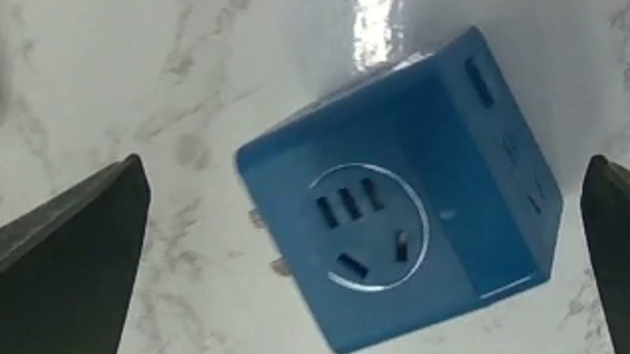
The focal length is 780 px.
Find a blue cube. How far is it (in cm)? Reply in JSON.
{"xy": [404, 193], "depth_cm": 18.0}
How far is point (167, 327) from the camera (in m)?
0.28
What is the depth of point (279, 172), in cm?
18.9
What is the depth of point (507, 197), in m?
0.18
